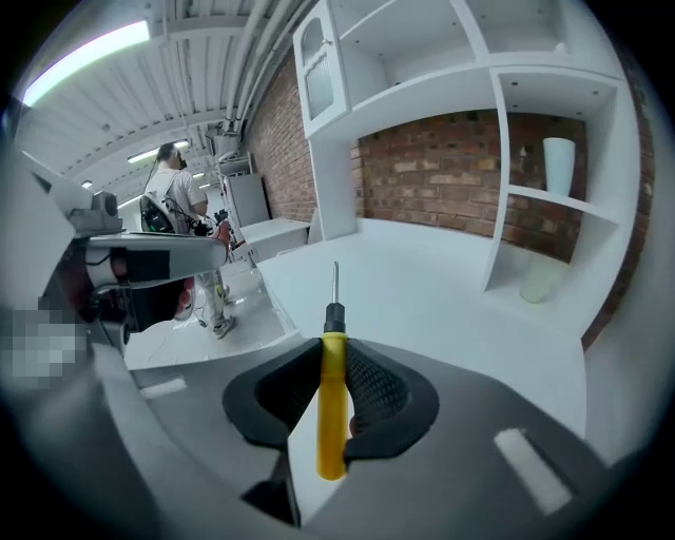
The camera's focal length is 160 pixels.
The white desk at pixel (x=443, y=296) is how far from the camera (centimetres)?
Approximately 33.2 cm.
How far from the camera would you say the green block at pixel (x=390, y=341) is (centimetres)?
No green block in this image.
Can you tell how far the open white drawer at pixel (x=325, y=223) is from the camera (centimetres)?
No open white drawer in view.
